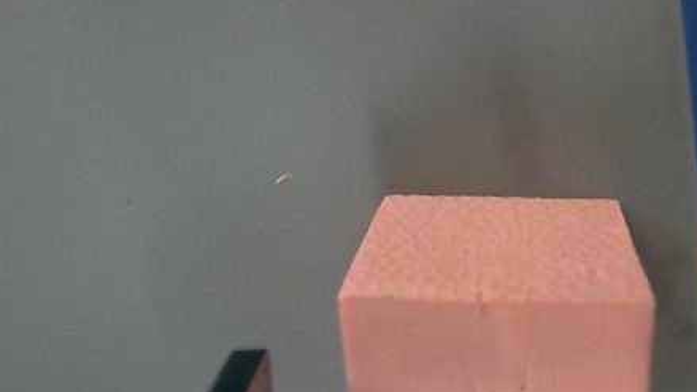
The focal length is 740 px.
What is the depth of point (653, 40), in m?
0.180
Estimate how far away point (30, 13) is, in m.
0.196
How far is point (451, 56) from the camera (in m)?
0.186
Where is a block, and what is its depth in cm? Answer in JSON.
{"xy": [497, 316], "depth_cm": 13.0}
